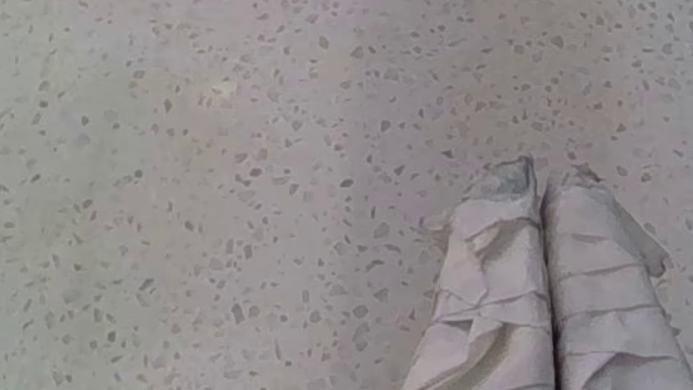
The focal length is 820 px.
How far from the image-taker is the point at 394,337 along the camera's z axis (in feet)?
0.842

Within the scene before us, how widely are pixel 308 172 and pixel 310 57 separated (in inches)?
1.76

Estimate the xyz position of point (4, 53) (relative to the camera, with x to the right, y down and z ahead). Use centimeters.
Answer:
(-12.2, -5.1, 31.1)

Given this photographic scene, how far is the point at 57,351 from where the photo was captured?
0.880ft

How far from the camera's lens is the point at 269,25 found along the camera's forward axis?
30.3cm

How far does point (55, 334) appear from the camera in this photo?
0.270m

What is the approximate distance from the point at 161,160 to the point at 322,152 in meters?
0.055

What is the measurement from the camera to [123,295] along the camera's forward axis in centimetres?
27.3

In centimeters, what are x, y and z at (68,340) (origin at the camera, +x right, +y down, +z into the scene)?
(-8.8, 4.7, 26.9)

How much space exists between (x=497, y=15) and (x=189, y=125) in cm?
11.7

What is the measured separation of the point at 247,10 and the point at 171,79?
3.8 cm

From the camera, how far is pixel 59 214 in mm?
286

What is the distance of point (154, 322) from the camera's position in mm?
268

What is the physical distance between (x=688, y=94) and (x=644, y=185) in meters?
0.039

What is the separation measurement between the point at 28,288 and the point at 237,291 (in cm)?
6.8

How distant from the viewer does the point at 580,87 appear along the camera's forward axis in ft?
0.920

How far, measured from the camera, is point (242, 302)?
0.267m

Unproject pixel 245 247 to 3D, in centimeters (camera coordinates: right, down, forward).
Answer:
(-3.2, 1.7, 27.4)
